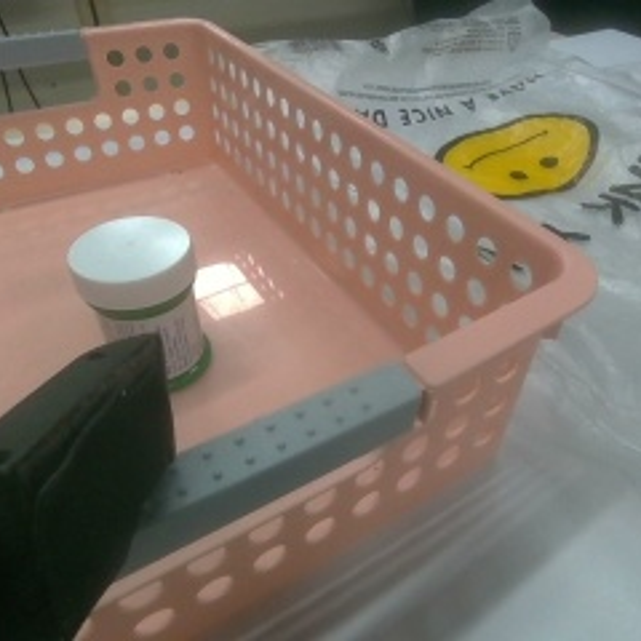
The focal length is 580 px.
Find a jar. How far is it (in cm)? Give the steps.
Position in the image: (129, 260)
Opposite edges: (119, 221), (175, 388)
Apparent size = √((175 - 119)² + (388 - 221)²) = 176 px
Actual size ≈ 6.4 cm
Depth = focal length × actual size / apparent size = 580 × 6.4 / 176 = 21.1 cm
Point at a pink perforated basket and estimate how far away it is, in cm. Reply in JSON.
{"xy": [375, 265], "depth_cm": 23.8}
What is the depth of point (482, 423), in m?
0.176
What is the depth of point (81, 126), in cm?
31.9
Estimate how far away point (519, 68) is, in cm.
47.7
